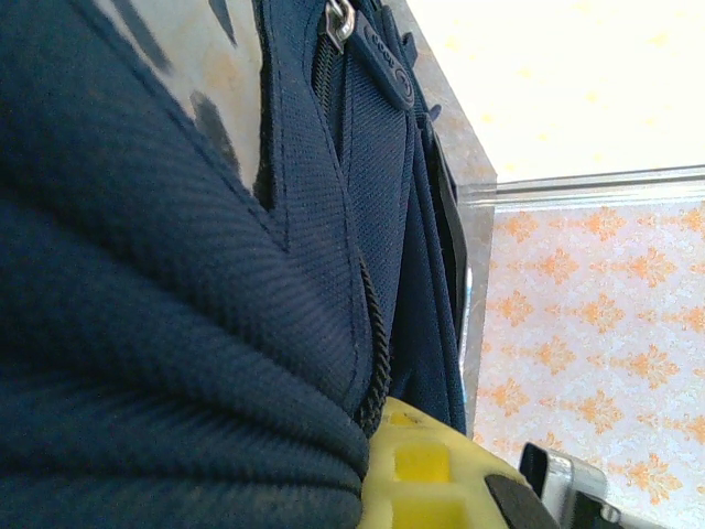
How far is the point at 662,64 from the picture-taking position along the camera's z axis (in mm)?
451

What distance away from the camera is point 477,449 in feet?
0.23

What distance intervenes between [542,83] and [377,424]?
1.787 feet

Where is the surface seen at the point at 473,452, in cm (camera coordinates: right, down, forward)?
(2.0, 3.0, 6.8)

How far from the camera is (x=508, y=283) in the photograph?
729mm

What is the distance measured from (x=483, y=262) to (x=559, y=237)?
15.3cm

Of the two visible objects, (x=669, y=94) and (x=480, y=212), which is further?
(x=480, y=212)

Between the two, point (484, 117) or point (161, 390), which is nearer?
point (161, 390)

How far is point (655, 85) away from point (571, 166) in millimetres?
196

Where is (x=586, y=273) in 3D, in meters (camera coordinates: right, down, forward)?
(0.371, 0.013, 0.666)

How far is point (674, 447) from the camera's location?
1.789ft

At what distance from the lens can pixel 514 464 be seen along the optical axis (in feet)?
2.09

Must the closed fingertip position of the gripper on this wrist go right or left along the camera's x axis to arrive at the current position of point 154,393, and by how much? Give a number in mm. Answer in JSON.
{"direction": "left", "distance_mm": 21}

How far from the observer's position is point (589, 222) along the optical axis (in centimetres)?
68.6

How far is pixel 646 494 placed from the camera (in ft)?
1.79

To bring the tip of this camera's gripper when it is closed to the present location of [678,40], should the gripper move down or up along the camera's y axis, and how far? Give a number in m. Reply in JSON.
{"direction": "up", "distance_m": 0.255}

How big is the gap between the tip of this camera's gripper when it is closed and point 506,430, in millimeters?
650

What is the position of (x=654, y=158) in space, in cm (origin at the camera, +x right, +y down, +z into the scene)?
(43.8, -15.3, 61.0)

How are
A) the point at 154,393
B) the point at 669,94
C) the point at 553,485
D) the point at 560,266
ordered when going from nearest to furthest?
the point at 154,393 → the point at 553,485 → the point at 669,94 → the point at 560,266

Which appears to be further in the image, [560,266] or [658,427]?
[560,266]

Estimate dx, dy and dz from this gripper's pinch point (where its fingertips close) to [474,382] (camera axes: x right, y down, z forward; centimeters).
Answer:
(18.5, 13.7, 53.9)

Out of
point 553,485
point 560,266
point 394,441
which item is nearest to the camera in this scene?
point 394,441

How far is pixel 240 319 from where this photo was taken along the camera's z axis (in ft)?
0.17

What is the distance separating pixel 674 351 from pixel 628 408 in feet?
0.32

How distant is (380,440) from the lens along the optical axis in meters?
0.07

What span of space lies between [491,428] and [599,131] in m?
0.46

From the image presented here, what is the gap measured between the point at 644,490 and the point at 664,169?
444 millimetres
